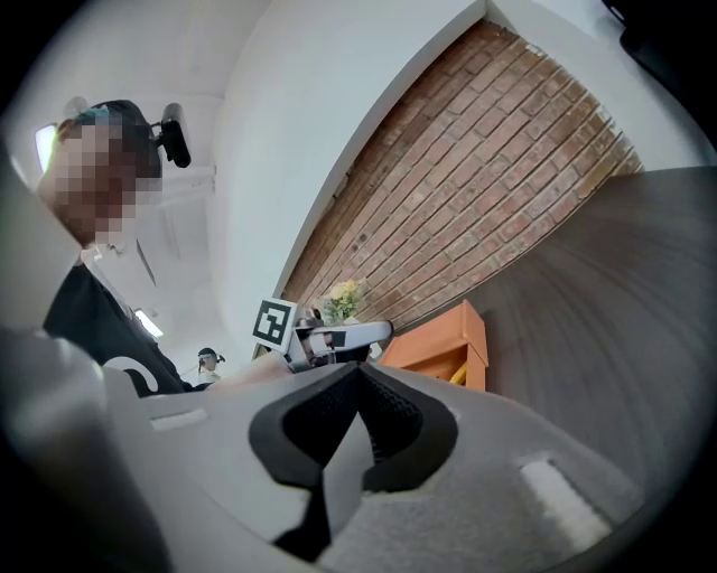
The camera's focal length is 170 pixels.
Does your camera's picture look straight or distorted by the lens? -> Distorted, with a strong fisheye curve
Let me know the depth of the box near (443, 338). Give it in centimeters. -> approximately 31.5 centimeters
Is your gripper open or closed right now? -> Closed, with its fingertips together
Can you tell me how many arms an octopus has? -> Eight
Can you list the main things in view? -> People, brick wall, yellow flowers, orange box, marker cube, grippers
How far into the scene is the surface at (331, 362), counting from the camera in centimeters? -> approximately 21.4 centimeters
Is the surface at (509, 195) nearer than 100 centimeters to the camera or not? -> yes
